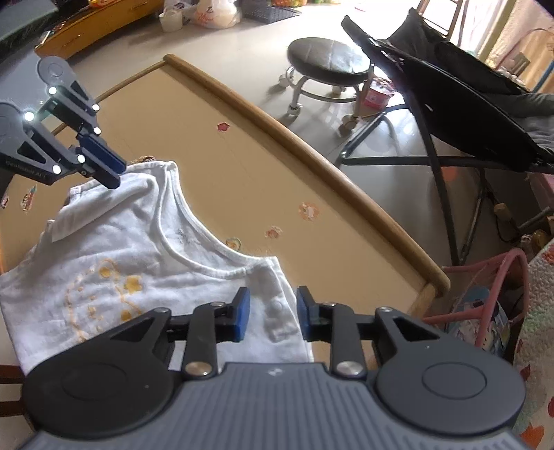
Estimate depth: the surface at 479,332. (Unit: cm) The camera is 32.4 centimeters from the surface at 479,332.
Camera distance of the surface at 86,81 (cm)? The depth is 99.4 centimeters.
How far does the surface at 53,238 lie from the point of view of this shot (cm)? Somewhere near 19.2 centimeters.
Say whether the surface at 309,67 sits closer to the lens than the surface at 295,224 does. No.
